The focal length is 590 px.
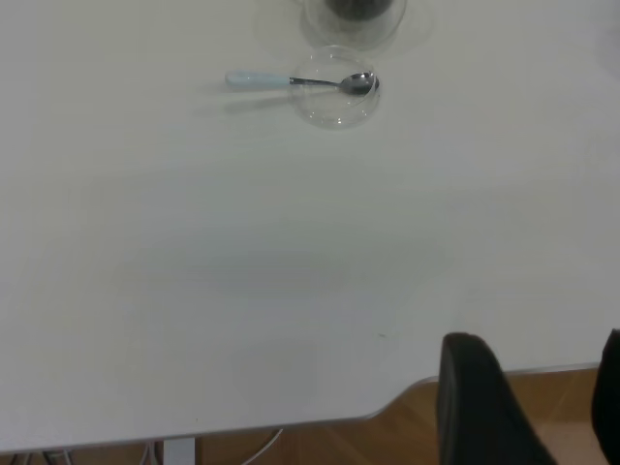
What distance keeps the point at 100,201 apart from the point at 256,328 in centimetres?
18.2

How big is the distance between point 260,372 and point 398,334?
0.378 ft

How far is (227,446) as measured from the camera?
130.0cm

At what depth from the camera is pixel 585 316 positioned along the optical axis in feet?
1.615

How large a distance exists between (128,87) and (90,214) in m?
0.138

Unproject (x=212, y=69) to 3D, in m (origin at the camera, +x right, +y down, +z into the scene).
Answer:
(-0.102, -0.168, 0.587)

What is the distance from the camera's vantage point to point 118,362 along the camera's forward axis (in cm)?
46.7

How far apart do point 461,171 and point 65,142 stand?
1.193ft

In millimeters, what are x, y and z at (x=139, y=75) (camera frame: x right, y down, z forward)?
(-173, -160, 582)

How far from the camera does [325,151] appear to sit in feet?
1.808

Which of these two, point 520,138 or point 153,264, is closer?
point 153,264

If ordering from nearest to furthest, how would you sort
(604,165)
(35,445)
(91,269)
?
(35,445) → (91,269) → (604,165)

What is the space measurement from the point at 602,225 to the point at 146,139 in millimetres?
416

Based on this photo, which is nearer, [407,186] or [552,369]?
[552,369]

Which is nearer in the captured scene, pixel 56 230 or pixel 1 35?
pixel 56 230

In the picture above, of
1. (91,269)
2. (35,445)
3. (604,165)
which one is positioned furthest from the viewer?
(604,165)

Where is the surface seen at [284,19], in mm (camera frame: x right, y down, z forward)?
(-33, -227, 617)

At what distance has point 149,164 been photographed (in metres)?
0.541

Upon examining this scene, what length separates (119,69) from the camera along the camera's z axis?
58.4 cm

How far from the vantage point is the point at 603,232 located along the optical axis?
1.717 feet

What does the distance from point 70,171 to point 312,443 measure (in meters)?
0.945

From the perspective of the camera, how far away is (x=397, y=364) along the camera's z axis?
0.472m

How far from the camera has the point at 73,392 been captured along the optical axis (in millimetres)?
456
